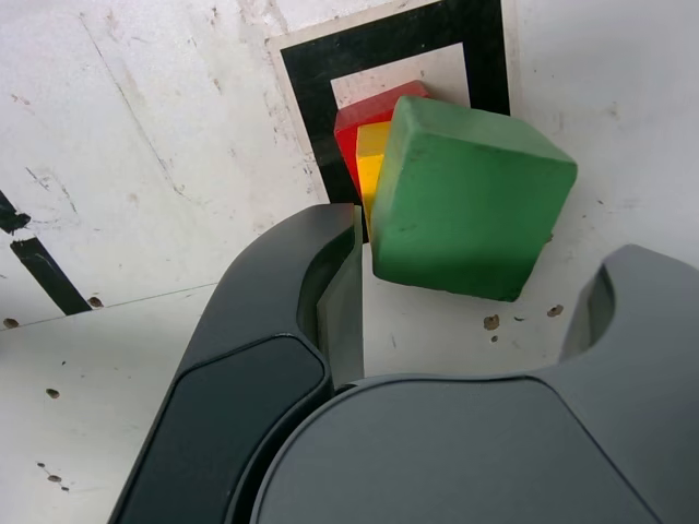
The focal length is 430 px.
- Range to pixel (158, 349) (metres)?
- about 0.292 metres
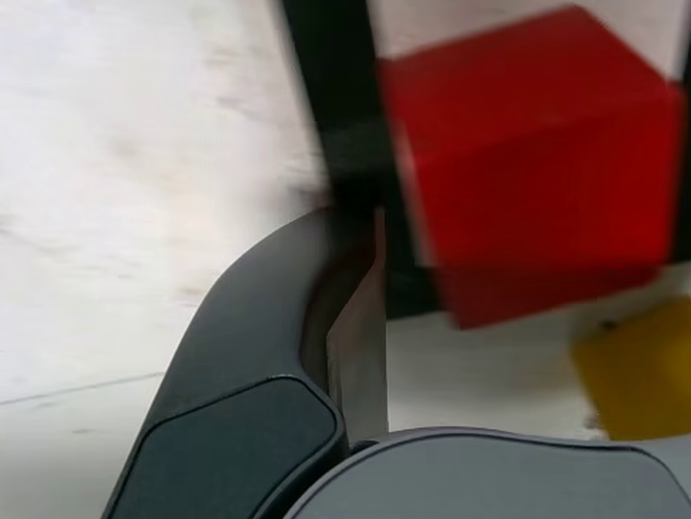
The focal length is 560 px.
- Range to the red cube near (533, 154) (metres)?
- about 0.086 metres
